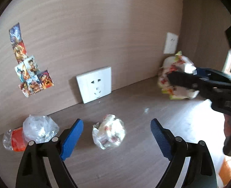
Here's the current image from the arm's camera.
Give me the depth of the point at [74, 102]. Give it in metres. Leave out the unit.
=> 0.233
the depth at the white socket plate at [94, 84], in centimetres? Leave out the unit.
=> 21.9
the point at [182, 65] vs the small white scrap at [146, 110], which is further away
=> small white scrap at [146, 110]
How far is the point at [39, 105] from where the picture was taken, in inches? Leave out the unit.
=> 6.9
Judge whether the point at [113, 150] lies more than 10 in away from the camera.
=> No.
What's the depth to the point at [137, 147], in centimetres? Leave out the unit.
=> 16.6
